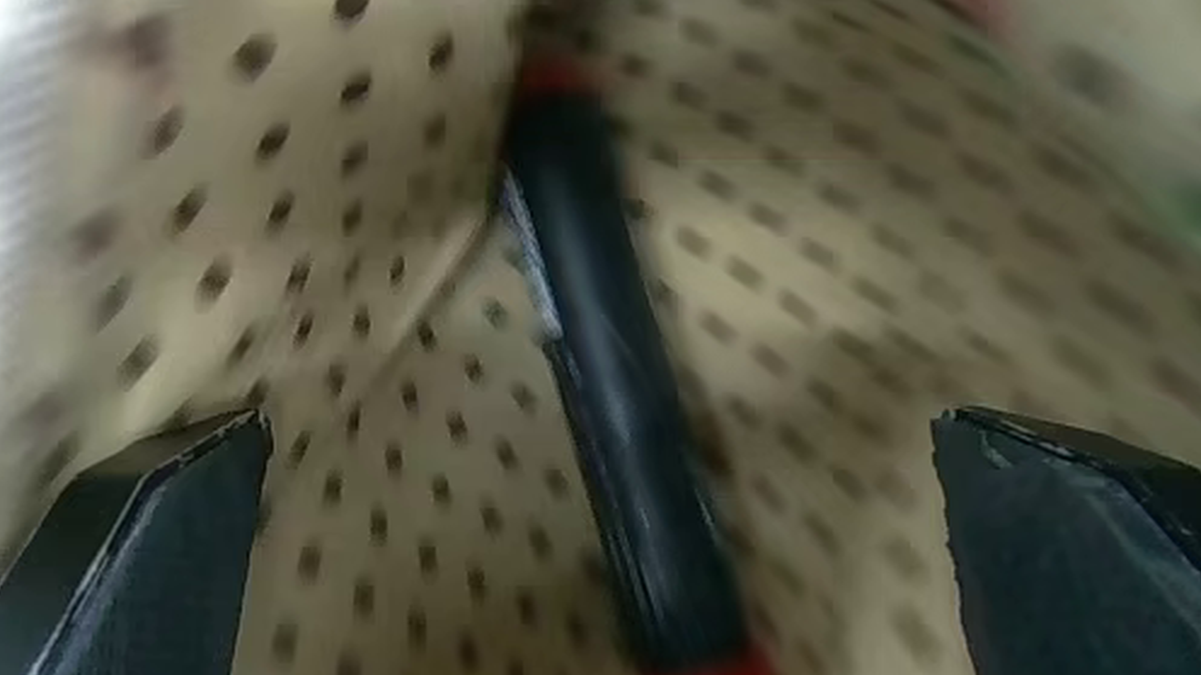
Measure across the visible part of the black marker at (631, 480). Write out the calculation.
True span: about 1.4 cm
Edges: (589, 493), (691, 463)
Span in pixels = sqrt((691 - 589)^2 + (493 - 463)^2) = 106 px
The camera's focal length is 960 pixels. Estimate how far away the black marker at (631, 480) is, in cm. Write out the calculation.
Distance = focal length * true span / span in pixels = 960 * 1.4 / 106 = 12.7 cm
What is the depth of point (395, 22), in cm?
9.4
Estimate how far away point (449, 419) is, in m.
0.132
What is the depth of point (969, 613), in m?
0.092
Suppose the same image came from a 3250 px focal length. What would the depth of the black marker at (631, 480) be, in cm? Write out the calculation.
Distance = focal length * true span / span in pixels = 3250 * 1.4 / 106 = 42.9 cm
